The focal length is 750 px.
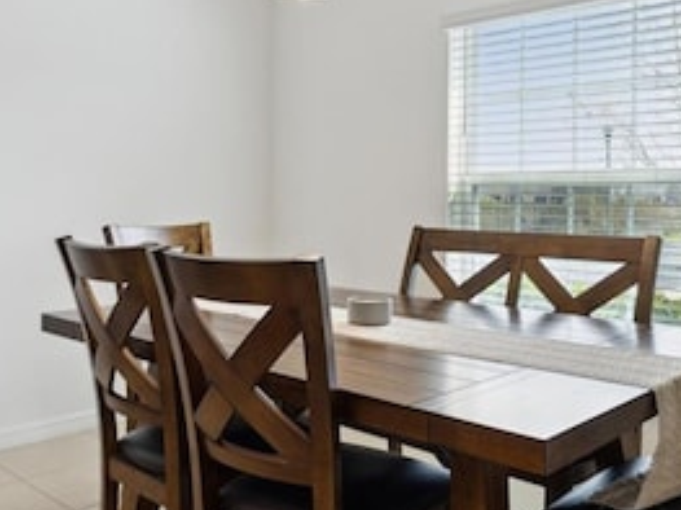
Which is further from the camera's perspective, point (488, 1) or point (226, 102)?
point (226, 102)

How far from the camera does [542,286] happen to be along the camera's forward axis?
2.27m

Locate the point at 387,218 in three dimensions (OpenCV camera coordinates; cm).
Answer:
(24, -18, 364)

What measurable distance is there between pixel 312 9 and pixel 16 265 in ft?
6.28

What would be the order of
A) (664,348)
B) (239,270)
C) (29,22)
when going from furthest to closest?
(29,22) → (664,348) → (239,270)

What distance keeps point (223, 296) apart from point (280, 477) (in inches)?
13.9

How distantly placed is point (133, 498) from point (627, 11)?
2375mm

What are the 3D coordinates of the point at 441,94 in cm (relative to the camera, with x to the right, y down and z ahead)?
(47, -74, 338)

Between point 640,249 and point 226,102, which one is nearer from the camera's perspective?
point 640,249

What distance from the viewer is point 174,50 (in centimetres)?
383

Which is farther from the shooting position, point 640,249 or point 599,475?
point 640,249

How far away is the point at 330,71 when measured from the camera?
12.7 feet

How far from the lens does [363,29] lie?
3693 mm

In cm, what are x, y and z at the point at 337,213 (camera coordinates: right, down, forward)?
(0, -22, 388)

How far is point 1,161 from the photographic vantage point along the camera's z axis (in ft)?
10.8

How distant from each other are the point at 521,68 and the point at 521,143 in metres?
0.32

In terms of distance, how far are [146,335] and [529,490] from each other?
1.65 m

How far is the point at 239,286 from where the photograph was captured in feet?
4.36

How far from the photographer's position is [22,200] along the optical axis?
11.0 ft

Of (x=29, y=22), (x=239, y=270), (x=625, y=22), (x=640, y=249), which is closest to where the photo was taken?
(x=239, y=270)

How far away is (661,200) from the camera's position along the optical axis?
270 centimetres

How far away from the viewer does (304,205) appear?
4071mm

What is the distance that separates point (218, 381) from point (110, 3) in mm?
2710
